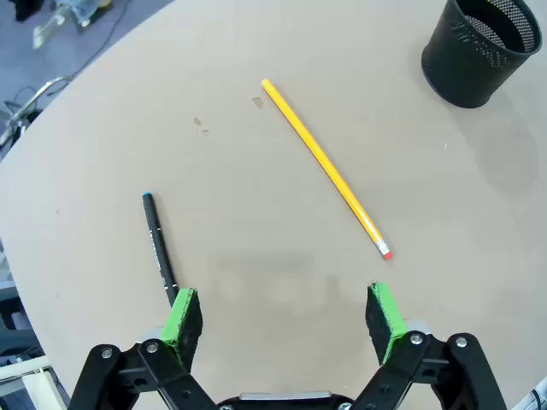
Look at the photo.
What distance separates point (x=109, y=265) from the camera? No need to be exact. Don't use digits. -> two hundred seventy-three millimetres
Depth-wise, which is further back, point (x=7, y=187) or the holder at (x=483, y=47)? -> point (x=7, y=187)
What distance separates the dark pen at (x=158, y=243) from the camera? No need to be exact. Don't use digits. -> two hundred sixty-one millimetres
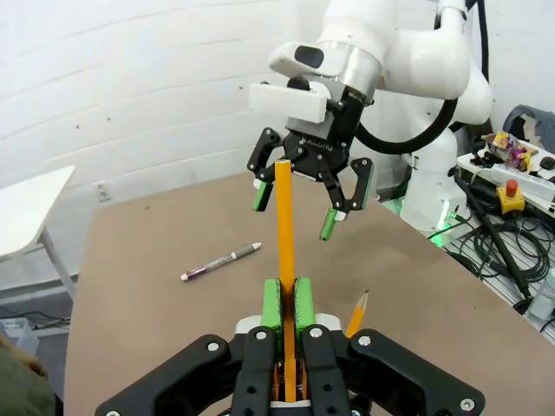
What distance separates point (x=50, y=90) from the camera? No need to be exact. Don't use digits. -> one thousand ninety-eight millimetres
Depth-wise, which is further back, point (x=414, y=144) or point (x=45, y=35)? -> point (x=45, y=35)
What distance separates point (x=124, y=150) from the camera? No need to be exact. Don't use digits. -> one thousand three hundred fifty-five millimetres
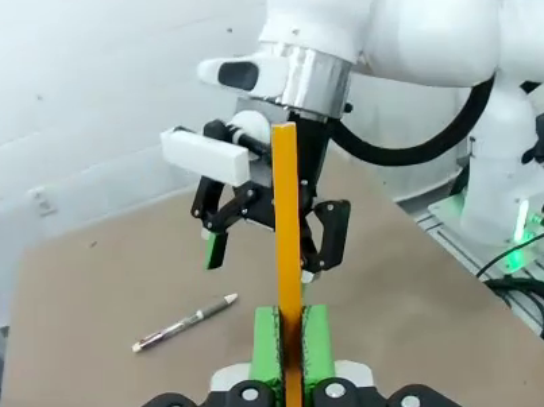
What distance separates point (x=508, y=28) from the camera? No need to be exact. Don't use digits. -> five hundred fifty millimetres
Depth-wise, which is further back, point (x=228, y=18) or point (x=429, y=97)? -> point (x=429, y=97)
What distance separates point (x=2, y=89) from the camera? No need to be exact. Don't use digits. -> one thousand three hundred sixty-three millimetres
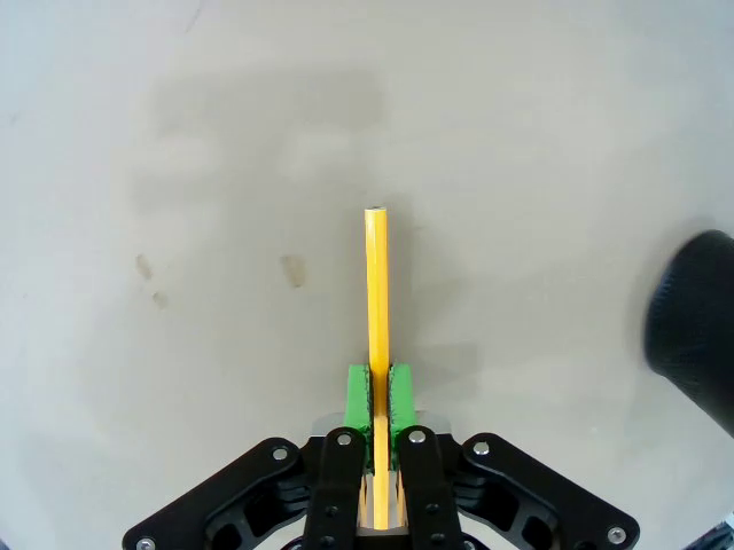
What distance separates point (x=223, y=274) from the camera? No need to be exact. Don't use digits. -> one hundred forty-six millimetres
Depth-wise, which is further back, point (x=388, y=77) or point (x=455, y=434)? -> point (x=455, y=434)
What distance separates point (x=537, y=442) from the camera? No need to be exact. Don't use digits. -> one hundred eighty-four millimetres
